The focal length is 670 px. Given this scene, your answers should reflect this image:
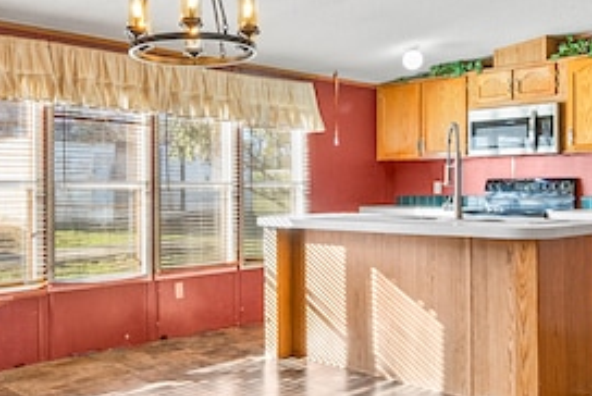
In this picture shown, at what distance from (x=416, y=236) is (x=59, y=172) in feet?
8.00

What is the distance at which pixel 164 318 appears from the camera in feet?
17.0

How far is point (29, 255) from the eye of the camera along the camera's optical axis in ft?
14.4

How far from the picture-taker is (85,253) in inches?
186

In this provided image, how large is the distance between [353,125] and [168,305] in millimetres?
2910

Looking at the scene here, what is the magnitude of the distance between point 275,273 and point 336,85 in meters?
2.34

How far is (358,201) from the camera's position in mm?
7121

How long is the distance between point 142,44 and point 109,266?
9.17 ft

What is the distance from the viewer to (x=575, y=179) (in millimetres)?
6322

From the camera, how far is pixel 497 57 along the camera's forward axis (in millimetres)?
6373

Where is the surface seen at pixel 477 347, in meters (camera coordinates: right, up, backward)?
(0.94, -0.80, -3.76)

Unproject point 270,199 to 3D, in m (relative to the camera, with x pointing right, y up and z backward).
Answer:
(-0.26, -0.01, -6.27)

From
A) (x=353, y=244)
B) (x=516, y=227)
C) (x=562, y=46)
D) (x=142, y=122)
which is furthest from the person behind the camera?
(x=562, y=46)

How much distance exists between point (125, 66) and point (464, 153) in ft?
11.0

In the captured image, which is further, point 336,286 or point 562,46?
point 562,46

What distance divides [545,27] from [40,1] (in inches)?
157

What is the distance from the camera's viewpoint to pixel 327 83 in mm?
6787

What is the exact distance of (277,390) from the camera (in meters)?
3.89

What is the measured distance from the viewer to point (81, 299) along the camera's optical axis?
463 centimetres

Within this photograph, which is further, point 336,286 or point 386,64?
point 386,64

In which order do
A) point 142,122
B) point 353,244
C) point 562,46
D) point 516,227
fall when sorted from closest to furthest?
1. point 516,227
2. point 353,244
3. point 142,122
4. point 562,46

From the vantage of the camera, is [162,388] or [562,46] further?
[562,46]

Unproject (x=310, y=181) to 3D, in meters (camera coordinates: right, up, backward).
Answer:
(0.10, 0.16, -6.59)
